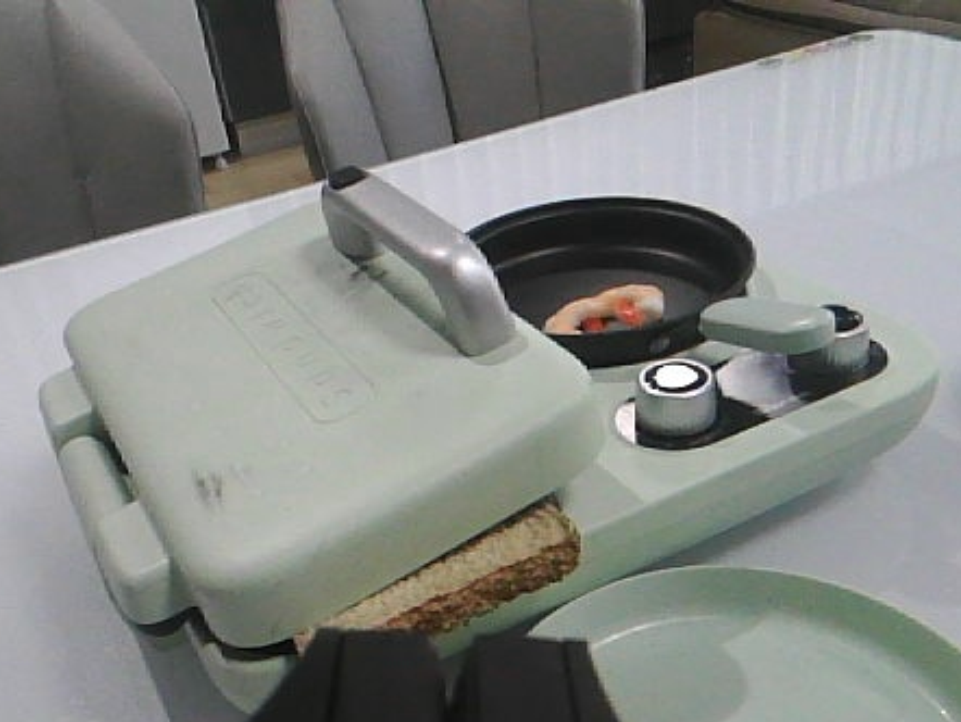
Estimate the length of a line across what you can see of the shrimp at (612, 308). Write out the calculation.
Physical size ≈ 5.8 cm
Edges: (551, 316), (663, 302)
Size in pixels = √((663 − 551)² + (316 − 302)²) = 113 px
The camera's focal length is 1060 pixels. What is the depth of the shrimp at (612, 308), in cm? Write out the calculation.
Depth = focal length × physical size / size in pixels = 1060 × 5.8 / 113 = 54.4 cm
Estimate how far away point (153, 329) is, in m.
0.490
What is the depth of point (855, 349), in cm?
47.1
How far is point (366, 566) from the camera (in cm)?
36.4
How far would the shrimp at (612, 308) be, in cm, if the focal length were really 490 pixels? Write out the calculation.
Depth = focal length × physical size / size in pixels = 490 × 5.8 / 113 = 25.2 cm
